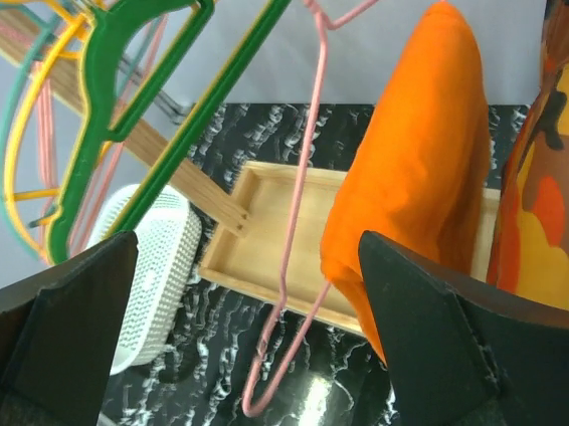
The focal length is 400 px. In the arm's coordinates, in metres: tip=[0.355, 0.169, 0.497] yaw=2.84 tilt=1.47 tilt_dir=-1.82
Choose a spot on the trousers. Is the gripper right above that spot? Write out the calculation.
Trousers: pixel (417, 145)
Going straight down, the gripper lands at: (421, 387)
Gap right in the image ≈ 0.071 m
Gap up in the image ≈ 0.123 m
Image right, in the arm's axes = (cos(yaw), sin(yaw)) = (cos(2.84), sin(2.84)) = (-0.955, 0.297)
Image up, in the arm's axes = (-sin(yaw), cos(yaw)) = (-0.297, -0.955)
Move = gap right · image right + gap up · image up = 0.071 · (-0.955, 0.297) + 0.123 · (-0.297, -0.955) = (-0.104, -0.096) m
Target = tip + move = (0.355, 0.169) + (-0.104, -0.096) = (0.251, 0.073) m
Length of the move = √((-0.104)² + (-0.096)²) = 0.142 m
Lined up (within 0.02 m)? 0.142 ≥ 0.02, so no
